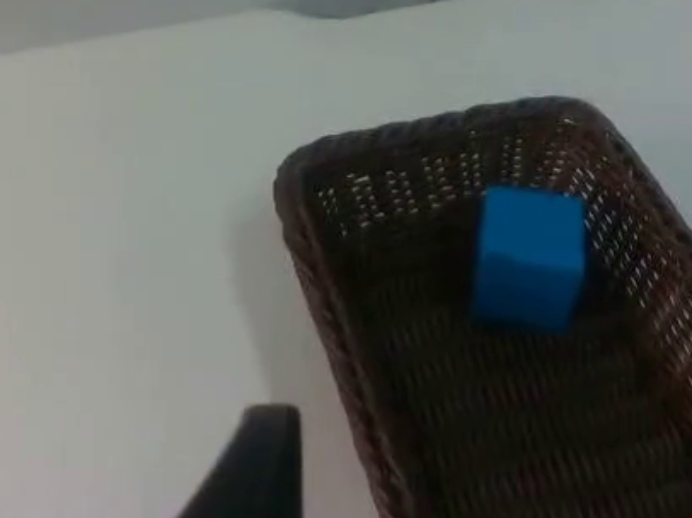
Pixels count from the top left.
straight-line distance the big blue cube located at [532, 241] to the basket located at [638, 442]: 10.7 cm
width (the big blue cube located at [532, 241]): 5.0 cm
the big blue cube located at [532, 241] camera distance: 51.4 cm
